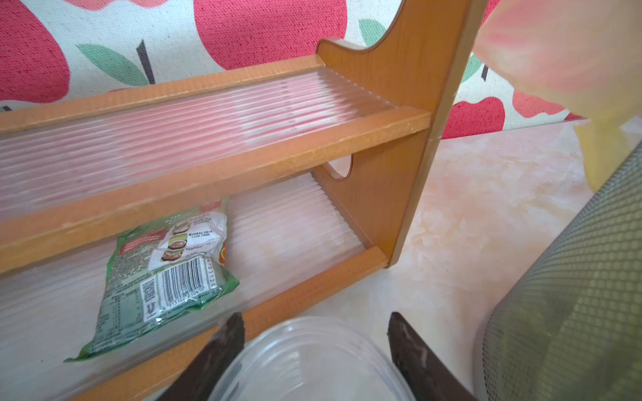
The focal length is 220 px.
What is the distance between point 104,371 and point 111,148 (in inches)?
6.80

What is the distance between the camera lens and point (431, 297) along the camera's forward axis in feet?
0.692

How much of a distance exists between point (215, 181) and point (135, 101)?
13.2 centimetres

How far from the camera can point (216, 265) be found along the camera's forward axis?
0.201m

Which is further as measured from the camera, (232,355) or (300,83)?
(300,83)

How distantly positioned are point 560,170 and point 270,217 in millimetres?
427

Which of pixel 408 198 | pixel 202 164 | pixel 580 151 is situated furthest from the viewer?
pixel 580 151

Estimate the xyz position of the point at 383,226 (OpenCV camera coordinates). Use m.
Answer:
(0.060, 0.025, 0.204)

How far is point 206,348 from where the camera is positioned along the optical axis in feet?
0.240

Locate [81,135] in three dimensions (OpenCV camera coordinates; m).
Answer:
(-0.148, -0.036, 0.140)

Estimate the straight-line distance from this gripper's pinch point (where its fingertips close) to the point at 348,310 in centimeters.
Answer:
12.3

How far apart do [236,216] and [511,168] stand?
40.7 cm

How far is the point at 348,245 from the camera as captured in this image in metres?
0.254

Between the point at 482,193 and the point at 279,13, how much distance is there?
342 mm

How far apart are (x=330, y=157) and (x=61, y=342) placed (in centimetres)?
28.2

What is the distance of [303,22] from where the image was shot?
0.936ft

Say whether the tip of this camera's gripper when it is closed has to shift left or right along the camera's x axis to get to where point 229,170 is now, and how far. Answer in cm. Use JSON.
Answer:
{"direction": "left", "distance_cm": 3.7}

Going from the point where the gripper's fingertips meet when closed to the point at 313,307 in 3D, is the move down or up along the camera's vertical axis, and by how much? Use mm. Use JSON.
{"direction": "down", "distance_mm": 46}

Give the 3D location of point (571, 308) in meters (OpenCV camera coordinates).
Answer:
(0.114, 0.047, 0.100)

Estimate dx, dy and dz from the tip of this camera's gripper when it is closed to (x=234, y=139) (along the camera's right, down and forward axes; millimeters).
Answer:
(-49, -82, 37)

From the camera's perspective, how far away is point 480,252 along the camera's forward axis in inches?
9.53

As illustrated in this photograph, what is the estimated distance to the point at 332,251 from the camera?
0.821 ft

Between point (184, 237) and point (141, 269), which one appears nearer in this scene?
point (141, 269)

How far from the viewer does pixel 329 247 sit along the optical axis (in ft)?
0.834

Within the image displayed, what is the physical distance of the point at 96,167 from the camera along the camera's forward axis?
0.118 meters

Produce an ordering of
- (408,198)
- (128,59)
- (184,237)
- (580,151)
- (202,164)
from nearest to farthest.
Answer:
1. (202,164)
2. (408,198)
3. (184,237)
4. (128,59)
5. (580,151)

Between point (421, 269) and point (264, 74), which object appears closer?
point (264, 74)
